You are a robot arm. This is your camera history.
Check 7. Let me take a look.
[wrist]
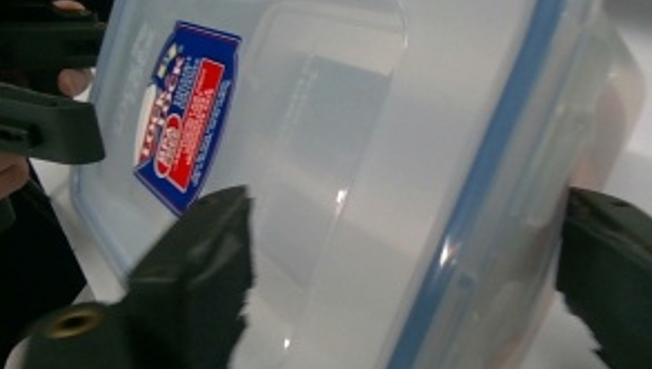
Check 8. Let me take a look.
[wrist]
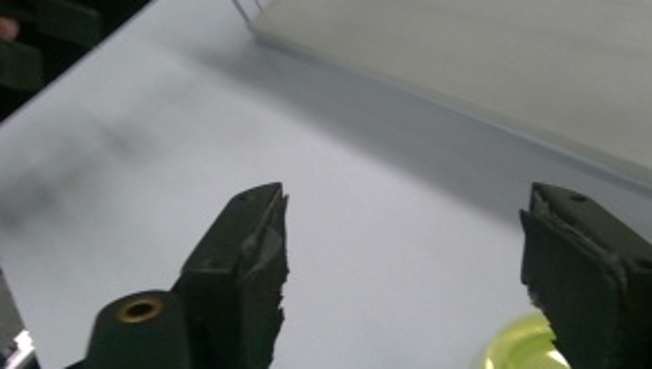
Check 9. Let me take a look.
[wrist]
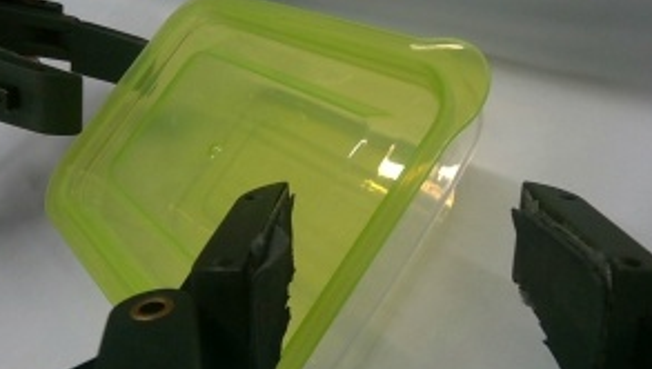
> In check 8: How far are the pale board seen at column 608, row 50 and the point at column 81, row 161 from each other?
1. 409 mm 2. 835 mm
1. 409 mm
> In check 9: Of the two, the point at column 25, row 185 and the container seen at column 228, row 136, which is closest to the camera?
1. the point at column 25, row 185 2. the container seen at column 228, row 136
2. the container seen at column 228, row 136
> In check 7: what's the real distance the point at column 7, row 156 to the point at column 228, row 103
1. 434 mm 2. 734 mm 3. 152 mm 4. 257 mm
3. 152 mm
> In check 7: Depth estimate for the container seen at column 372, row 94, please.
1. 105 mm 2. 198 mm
1. 105 mm
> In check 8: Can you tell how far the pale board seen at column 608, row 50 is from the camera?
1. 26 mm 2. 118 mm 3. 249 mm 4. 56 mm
3. 249 mm
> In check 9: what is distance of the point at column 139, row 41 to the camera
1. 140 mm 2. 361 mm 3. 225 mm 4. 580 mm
3. 225 mm
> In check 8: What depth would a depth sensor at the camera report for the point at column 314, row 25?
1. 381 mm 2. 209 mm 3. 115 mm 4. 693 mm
1. 381 mm
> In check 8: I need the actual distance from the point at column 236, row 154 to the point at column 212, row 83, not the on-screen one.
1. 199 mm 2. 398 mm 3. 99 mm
3. 99 mm
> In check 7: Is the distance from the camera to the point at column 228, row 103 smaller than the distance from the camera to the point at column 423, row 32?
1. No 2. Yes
1. No
